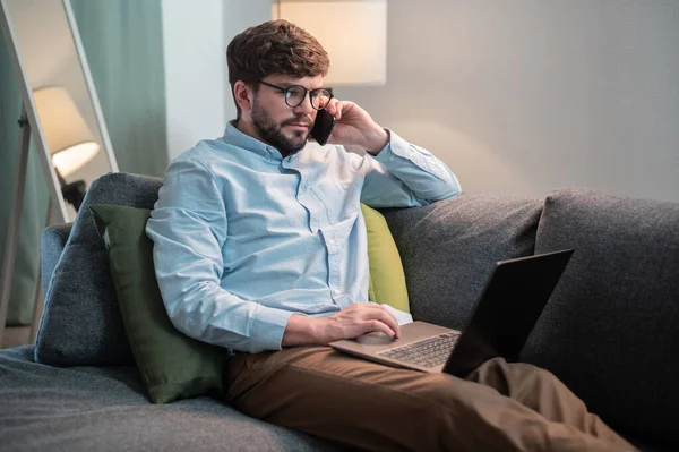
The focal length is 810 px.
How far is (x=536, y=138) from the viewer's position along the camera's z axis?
2992mm

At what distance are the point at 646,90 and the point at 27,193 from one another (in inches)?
102

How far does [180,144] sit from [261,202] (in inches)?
65.4

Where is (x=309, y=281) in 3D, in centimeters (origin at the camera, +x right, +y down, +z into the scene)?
(-7, 12, 177)

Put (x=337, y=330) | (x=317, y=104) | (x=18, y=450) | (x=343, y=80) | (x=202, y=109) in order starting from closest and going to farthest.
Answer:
1. (x=18, y=450)
2. (x=337, y=330)
3. (x=317, y=104)
4. (x=343, y=80)
5. (x=202, y=109)

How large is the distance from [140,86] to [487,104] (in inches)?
57.3

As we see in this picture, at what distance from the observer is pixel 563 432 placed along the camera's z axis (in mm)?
1194

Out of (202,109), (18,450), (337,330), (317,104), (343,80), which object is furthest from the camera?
(202,109)

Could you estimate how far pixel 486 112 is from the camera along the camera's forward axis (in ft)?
10.1

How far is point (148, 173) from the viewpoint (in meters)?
3.42

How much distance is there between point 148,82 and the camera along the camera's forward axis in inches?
135

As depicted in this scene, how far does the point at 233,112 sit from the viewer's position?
11.6ft

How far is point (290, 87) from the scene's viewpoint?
1.84 meters

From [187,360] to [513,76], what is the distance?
6.15 feet

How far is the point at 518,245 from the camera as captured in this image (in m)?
1.81

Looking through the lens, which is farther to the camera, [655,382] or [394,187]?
[394,187]

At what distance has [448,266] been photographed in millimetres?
1887

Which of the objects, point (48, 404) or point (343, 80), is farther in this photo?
point (343, 80)

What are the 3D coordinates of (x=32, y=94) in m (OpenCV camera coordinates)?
(-0.96, -0.41, 2.55)

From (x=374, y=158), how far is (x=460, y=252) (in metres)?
0.35

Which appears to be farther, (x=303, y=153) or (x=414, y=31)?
(x=414, y=31)

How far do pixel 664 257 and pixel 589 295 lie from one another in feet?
0.53

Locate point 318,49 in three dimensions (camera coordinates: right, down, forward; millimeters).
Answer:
(-48, -402, 1854)
